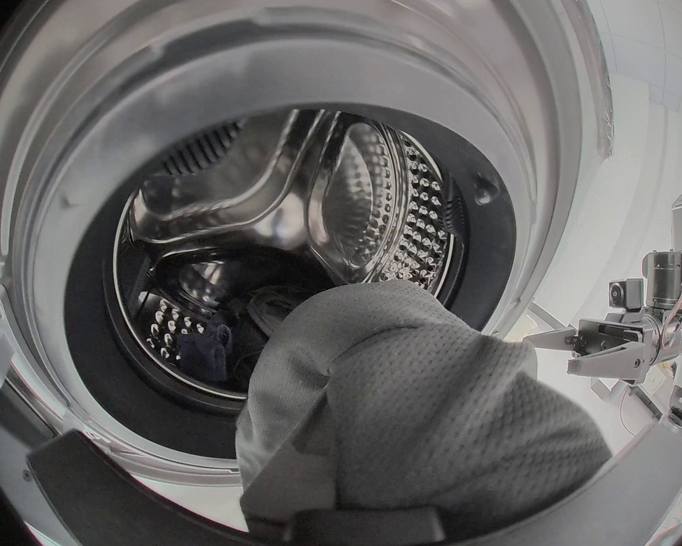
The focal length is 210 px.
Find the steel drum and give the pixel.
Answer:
(361, 198)

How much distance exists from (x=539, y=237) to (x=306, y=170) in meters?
0.303

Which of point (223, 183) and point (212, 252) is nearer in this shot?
point (223, 183)

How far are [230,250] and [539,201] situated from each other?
0.393m

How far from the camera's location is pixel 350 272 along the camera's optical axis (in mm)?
417

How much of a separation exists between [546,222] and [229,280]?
0.444 meters

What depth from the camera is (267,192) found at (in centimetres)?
29.0

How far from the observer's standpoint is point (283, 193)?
0.984 feet

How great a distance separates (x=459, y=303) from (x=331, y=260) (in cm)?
25.0

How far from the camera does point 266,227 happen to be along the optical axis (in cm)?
32.3

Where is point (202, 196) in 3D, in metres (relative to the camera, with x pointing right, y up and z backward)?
(-0.206, 0.109, -0.270)

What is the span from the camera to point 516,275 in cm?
12.8

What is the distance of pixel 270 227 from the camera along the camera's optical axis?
32.6 centimetres

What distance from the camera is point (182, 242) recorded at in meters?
0.296

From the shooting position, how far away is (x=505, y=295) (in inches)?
5.61

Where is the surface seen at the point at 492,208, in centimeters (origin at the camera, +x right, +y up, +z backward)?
(8.6, 3.6, -9.9)

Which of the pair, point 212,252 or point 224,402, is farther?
point 212,252

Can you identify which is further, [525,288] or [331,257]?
[331,257]
